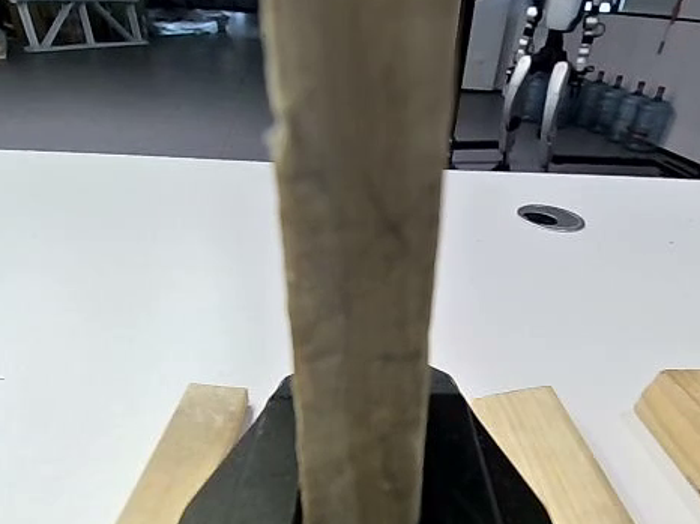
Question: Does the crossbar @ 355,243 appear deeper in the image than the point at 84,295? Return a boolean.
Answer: false

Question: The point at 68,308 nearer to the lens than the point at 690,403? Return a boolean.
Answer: false

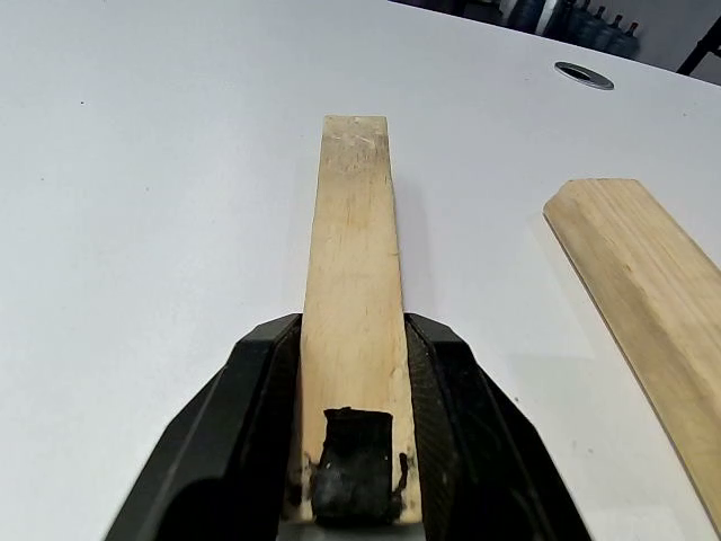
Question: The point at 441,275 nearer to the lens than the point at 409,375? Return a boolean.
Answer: false

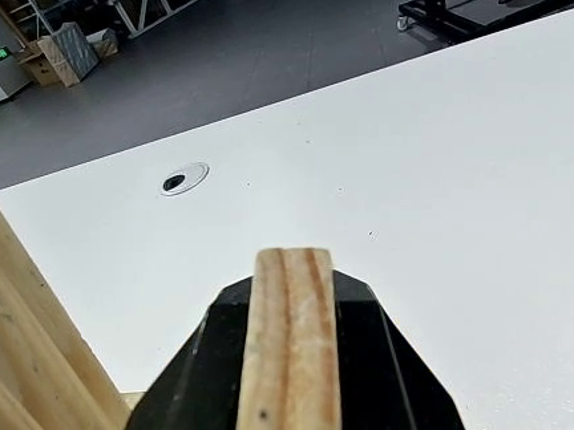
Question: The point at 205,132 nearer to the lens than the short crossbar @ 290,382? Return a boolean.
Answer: false

